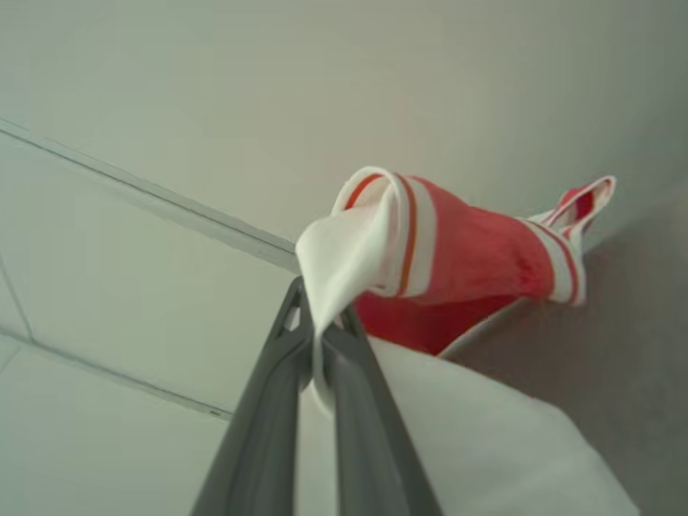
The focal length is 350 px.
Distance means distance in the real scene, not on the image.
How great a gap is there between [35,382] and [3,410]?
0.09 m

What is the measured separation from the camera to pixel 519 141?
462 millimetres

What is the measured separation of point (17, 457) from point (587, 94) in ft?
4.38

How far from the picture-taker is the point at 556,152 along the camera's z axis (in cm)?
47.0

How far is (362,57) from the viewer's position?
40.0 centimetres

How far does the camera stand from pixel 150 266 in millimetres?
622

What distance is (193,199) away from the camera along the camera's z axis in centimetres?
52.9

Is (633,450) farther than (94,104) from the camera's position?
No

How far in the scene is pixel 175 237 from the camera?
0.57 meters

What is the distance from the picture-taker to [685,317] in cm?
19.7

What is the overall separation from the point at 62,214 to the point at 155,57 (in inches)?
13.07

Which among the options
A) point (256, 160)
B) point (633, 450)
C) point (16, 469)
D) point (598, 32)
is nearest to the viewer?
point (633, 450)

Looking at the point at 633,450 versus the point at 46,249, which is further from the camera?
the point at 46,249

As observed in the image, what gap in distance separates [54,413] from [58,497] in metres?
0.21

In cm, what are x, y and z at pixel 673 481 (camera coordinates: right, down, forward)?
(15.2, 10.3, 17.0)

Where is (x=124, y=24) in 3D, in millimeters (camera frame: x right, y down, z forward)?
(-252, -271, 370)

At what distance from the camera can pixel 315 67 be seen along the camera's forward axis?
407 millimetres

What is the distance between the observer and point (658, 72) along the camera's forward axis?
392mm

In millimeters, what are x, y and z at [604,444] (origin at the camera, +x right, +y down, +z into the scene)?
(142, 102, 203)

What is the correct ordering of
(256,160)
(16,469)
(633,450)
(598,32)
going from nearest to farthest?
1. (633,450)
2. (598,32)
3. (256,160)
4. (16,469)

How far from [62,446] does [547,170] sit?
1.22 meters

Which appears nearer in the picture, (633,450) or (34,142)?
(633,450)

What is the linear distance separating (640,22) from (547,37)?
0.08 metres
